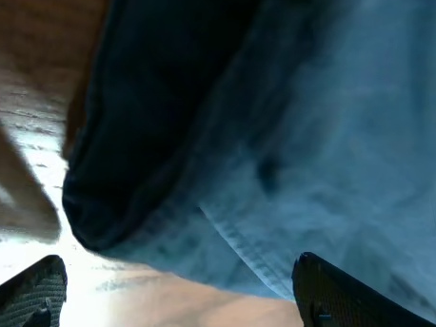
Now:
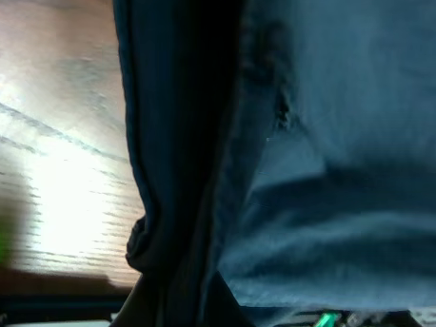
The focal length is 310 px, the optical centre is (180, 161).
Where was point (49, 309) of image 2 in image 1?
out of view
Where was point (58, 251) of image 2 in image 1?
out of view
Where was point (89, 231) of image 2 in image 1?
out of view
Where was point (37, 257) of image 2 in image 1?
out of view
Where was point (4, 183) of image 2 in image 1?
out of view
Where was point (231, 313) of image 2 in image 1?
on the gripper
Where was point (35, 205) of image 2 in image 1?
out of view
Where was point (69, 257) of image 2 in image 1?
out of view
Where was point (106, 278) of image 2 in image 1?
out of view
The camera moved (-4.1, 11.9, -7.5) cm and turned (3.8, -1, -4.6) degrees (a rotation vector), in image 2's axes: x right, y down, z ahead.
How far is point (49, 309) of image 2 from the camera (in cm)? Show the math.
In image 1: out of view, so can't triangulate
Estimated depth ≈ 23.2 cm
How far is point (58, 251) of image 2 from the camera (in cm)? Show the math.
In image 1: out of view, so can't triangulate
Estimated depth ≈ 22.7 cm
